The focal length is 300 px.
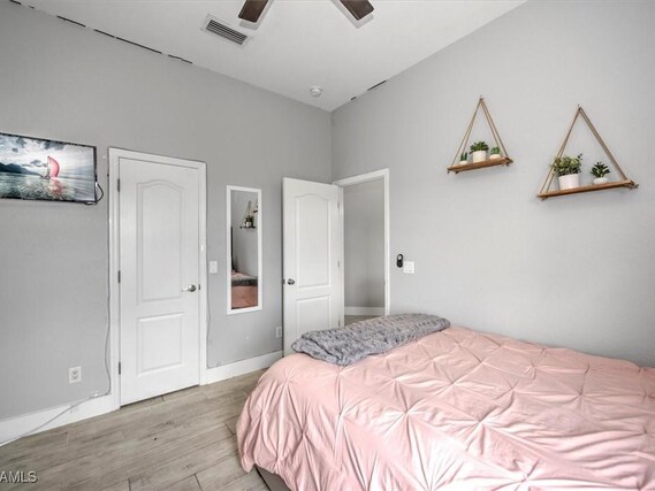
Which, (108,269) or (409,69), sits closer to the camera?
(108,269)

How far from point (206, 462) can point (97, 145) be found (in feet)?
7.95

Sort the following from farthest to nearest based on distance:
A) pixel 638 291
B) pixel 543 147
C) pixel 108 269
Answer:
pixel 108 269 > pixel 543 147 > pixel 638 291

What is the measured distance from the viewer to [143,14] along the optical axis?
218 cm

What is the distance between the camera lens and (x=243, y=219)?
3075 mm

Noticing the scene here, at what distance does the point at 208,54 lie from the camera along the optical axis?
265 centimetres

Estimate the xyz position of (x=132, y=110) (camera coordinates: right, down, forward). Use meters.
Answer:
(-1.64, -1.13, 2.51)

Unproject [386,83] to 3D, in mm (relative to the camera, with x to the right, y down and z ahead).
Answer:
(601, -1666, 3076)

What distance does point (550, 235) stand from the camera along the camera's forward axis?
1986mm

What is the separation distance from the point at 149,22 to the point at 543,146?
3.00 metres

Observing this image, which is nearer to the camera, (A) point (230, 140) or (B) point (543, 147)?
(B) point (543, 147)

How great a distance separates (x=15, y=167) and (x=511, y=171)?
3.46 m

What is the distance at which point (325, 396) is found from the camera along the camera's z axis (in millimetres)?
1309

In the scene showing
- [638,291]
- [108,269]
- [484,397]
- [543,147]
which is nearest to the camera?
[484,397]

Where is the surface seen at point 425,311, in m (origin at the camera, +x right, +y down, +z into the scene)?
(0.89, 0.60, 2.73)

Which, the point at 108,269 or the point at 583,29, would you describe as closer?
the point at 583,29

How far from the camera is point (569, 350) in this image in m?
1.81

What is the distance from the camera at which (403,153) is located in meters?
2.92

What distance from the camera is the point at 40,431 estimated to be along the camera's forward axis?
6.83ft

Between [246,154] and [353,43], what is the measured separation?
144 centimetres

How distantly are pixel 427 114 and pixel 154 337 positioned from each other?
123 inches

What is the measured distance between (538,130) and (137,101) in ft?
10.2

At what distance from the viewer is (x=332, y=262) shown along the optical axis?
3.55 metres
